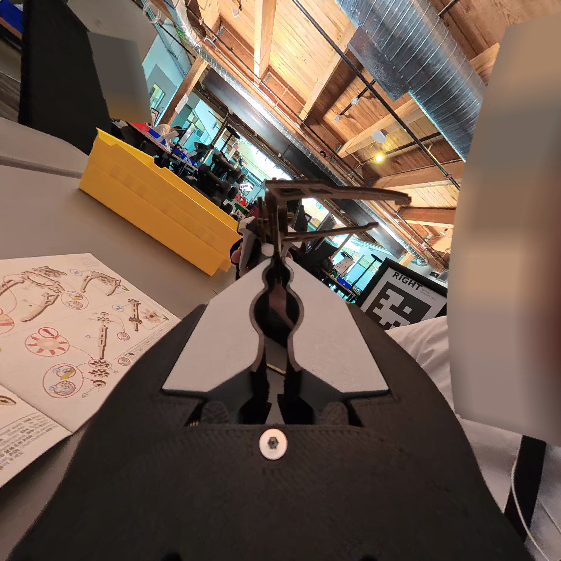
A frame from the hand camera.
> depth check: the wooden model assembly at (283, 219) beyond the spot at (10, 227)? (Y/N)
N.
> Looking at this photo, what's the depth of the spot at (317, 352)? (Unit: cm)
7.5cm.
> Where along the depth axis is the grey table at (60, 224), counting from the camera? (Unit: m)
0.278m.
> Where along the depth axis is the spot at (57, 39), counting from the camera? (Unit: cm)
61.2cm.
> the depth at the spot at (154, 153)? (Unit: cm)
412.4cm.
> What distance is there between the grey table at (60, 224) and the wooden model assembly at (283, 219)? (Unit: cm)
29.9cm.
